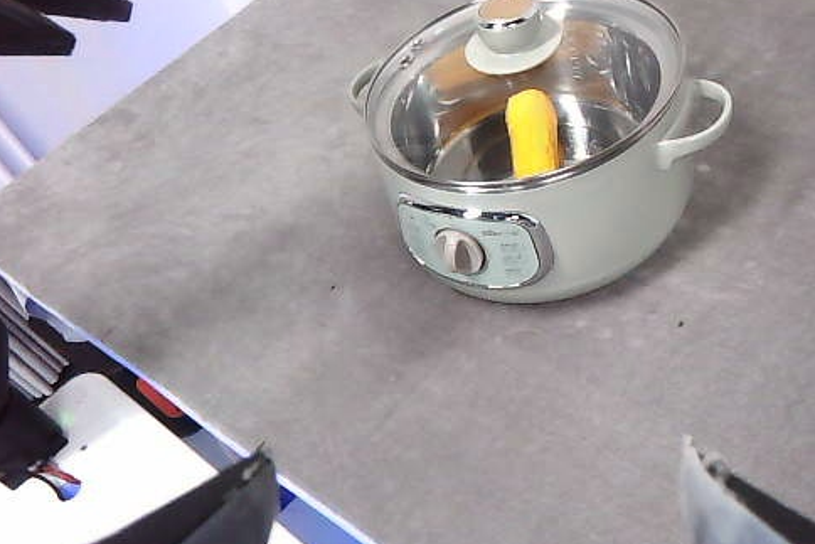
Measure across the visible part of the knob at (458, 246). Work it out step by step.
Real size ~ 3.6 cm
Edge pixels: (450, 230), (472, 274)
Size in pixels = sqrt((472 - 450)**2 + (274 - 230)**2) = 49 px
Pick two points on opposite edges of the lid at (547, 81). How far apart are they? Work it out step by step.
Real size ~ 23.0 cm
Edge pixels: (369, 126), (681, 48)
Size in pixels = sqrt((681 - 369)**2 + (126 - 48)**2) = 322 px
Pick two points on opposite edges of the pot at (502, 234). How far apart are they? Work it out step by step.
Real size ~ 23.5 cm
Edge pixels: (389, 198), (705, 81)
Size in pixels = sqrt((705 - 389)**2 + (198 - 81)**2) = 337 px
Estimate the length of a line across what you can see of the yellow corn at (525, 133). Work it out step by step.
Real size ~ 3.7 cm
Edge pixels: (509, 136), (556, 128)
Size in pixels = sqrt((556 - 509)**2 + (136 - 128)**2) = 48 px
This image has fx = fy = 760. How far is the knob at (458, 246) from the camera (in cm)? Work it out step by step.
Depth = focal length * real size / size in pixels = 760 * 3.6 / 49 = 55.8 cm
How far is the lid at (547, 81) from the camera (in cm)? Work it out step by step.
Depth = focal length * real size / size in pixels = 760 * 23.0 / 322 = 54.3 cm
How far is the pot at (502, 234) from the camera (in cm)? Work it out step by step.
Depth = focal length * real size / size in pixels = 760 * 23.5 / 337 = 53.0 cm
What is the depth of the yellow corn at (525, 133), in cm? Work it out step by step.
Depth = focal length * real size / size in pixels = 760 * 3.7 / 48 = 58.6 cm
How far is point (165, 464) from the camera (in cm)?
62.5
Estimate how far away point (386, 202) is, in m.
0.71
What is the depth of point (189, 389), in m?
0.62
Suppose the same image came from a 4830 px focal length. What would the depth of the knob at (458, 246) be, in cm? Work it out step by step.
Depth = focal length * real size / size in pixels = 4830 * 3.6 / 49 = 354.9 cm
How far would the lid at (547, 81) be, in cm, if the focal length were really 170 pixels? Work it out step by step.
Depth = focal length * real size / size in pixels = 170 * 23.0 / 322 = 12.1 cm
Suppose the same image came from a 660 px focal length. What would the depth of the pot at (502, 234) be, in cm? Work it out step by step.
Depth = focal length * real size / size in pixels = 660 * 23.5 / 337 = 46.0 cm
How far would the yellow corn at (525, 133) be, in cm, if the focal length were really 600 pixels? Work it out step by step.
Depth = focal length * real size / size in pixels = 600 * 3.7 / 48 = 46.2 cm
